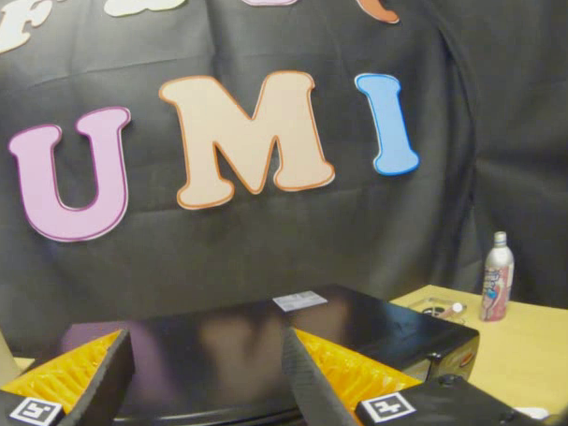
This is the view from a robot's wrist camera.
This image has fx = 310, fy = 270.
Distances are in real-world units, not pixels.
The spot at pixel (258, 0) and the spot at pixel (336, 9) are 24.1 cm apart.
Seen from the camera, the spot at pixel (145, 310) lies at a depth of 56.5 cm.
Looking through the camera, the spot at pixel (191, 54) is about 60.4 cm away.
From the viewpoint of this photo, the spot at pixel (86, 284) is 52.9 cm away.
